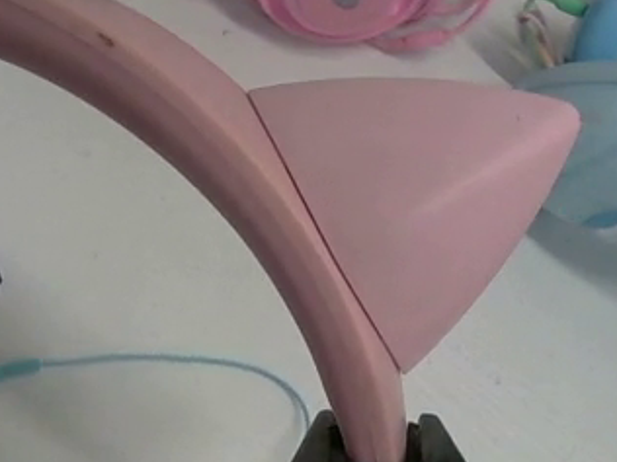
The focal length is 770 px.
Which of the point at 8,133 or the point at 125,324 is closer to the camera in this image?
the point at 125,324

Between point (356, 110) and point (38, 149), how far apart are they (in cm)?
33.4

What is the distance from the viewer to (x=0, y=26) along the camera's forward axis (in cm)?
10.8

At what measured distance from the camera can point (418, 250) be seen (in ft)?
0.370

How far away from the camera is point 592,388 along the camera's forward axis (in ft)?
1.434

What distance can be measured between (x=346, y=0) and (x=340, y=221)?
347 mm

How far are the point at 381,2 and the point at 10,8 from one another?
1.160 ft

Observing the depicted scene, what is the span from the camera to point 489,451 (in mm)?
407

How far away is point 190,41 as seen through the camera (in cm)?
46.6

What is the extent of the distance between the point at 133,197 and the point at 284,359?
0.382 ft

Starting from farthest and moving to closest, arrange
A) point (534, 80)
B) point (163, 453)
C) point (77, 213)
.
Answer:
point (534, 80) → point (77, 213) → point (163, 453)

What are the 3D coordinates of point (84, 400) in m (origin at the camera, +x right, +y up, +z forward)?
(-0.106, -0.082, 0.372)

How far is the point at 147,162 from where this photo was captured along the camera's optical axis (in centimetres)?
42.9

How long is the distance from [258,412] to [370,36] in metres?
0.228

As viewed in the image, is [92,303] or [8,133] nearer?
[92,303]

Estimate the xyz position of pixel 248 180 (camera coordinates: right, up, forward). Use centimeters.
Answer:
(-0.8, 0.7, 10.7)

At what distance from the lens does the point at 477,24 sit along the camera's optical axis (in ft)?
1.728

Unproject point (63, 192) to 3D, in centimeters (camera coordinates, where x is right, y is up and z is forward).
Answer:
(-12.5, 1.9, 41.2)

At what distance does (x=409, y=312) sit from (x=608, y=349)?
1.245 ft

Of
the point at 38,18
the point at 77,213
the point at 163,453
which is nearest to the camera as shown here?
the point at 38,18

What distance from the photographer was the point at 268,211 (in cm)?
10.7

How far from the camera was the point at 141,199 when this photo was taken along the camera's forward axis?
16.53 inches

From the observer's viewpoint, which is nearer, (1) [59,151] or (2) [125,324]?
(2) [125,324]
